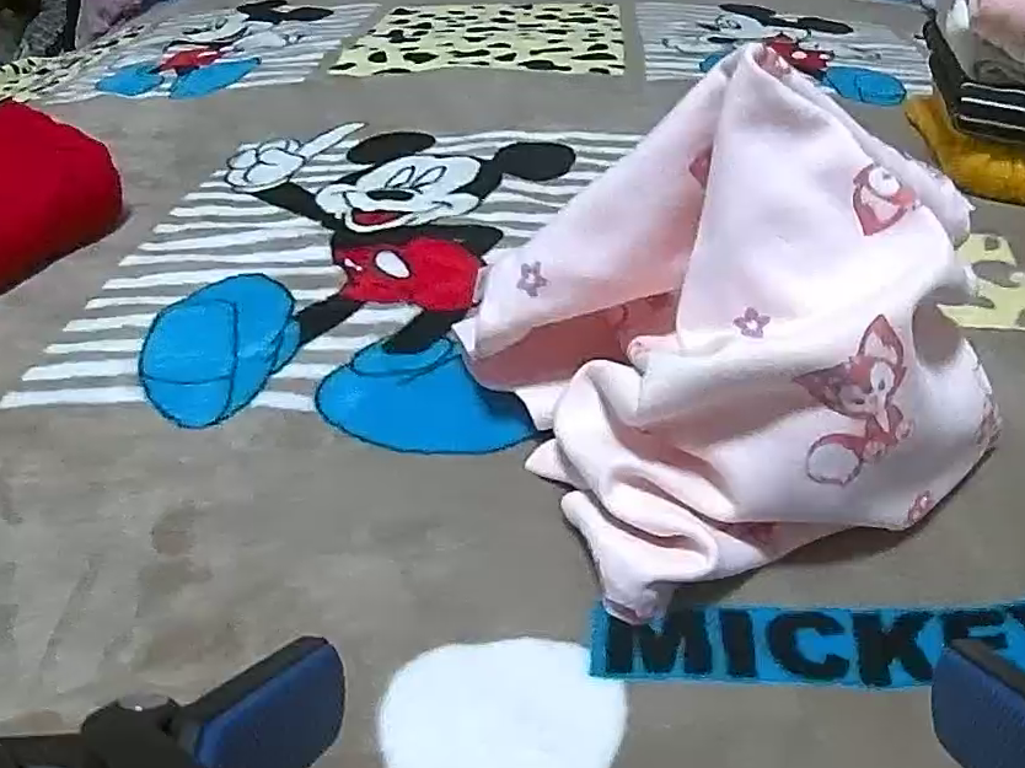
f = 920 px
Prompt: vertically in the picture, does the pink garment near (742, 363) go down or up to reach the red garment near (32, 186)? Answer in JSON.
Response: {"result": "up"}

Prompt: Which way, left or right, should the pink garment near (742, 363) be dragged across the image to reach the red garment near (32, 186)? Answer in JSON.
Response: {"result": "left"}

Prompt: The gripper's maximum opening is 10cm. Is the pink garment near (742, 363) too wide to go between the fingers? Answer in JSON.
Response: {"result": true}

Prompt: Depth from the camera, the red garment near (32, 186) as reference: is the pink garment near (742, 363) closer or farther? Answer in JSON.
Response: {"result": "closer"}

